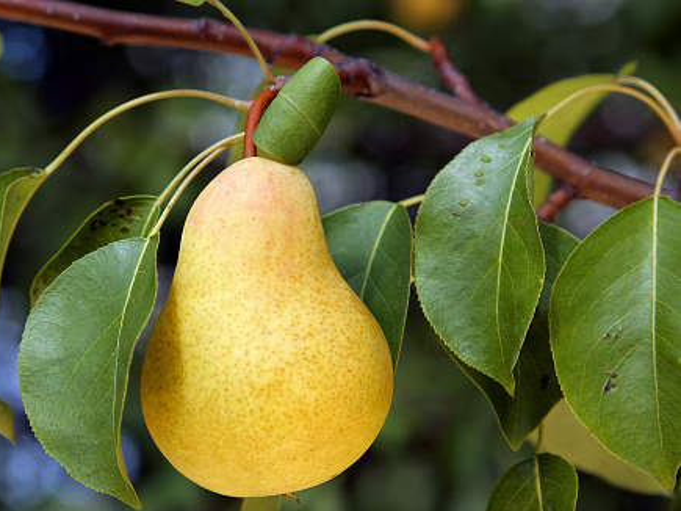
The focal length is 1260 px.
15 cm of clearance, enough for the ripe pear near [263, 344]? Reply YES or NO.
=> YES
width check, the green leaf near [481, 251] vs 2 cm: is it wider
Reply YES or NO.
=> YES
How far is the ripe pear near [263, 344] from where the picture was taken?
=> 32.6 cm from the camera.
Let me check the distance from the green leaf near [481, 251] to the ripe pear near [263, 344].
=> 6.7 cm
